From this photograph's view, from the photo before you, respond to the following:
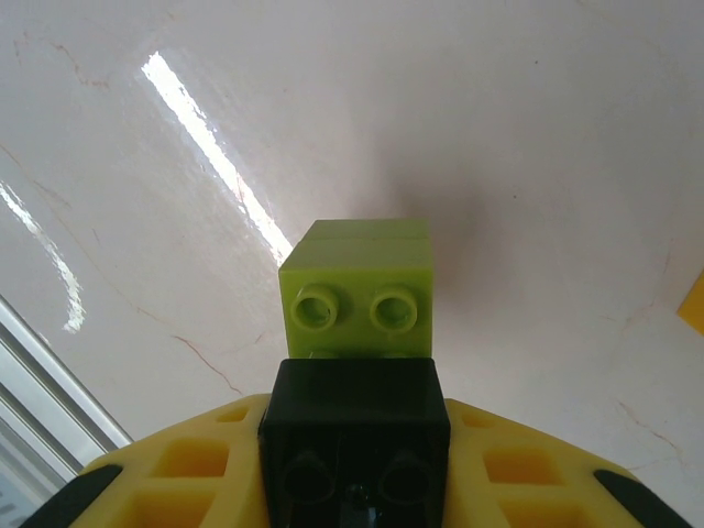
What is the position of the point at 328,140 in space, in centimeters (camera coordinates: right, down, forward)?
(-0.8, -4.4, 15.3)

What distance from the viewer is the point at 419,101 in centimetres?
14.5

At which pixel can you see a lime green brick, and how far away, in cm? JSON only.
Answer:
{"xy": [358, 290], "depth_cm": 8.7}

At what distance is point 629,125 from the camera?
0.454 feet

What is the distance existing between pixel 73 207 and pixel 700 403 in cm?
26.7

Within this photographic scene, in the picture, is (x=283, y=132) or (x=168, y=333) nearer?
(x=283, y=132)

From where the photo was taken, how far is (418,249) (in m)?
0.10

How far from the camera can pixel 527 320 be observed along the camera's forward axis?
0.552ft

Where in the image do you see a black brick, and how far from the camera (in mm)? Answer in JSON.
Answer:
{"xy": [354, 441], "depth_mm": 72}

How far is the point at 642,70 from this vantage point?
0.13 metres

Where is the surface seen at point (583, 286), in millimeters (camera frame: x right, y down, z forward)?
(87, 8, 160)

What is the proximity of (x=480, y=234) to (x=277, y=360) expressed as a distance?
10.2 centimetres

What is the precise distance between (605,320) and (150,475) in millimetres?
163

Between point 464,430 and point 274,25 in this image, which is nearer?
point 464,430

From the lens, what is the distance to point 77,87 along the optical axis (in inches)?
6.25

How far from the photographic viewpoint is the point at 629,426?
0.18 metres

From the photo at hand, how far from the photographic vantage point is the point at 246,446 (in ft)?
0.23

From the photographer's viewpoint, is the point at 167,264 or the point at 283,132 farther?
the point at 167,264

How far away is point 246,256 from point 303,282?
9.3 cm
